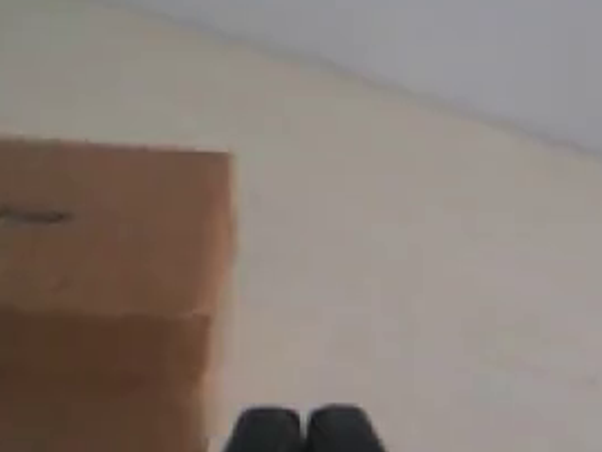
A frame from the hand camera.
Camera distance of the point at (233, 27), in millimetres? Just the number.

843

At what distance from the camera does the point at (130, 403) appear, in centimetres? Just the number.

47.8

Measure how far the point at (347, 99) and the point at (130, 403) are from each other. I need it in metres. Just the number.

0.361

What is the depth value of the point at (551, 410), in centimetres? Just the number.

55.5

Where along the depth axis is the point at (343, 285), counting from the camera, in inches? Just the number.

24.4

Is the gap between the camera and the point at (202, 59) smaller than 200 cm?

yep

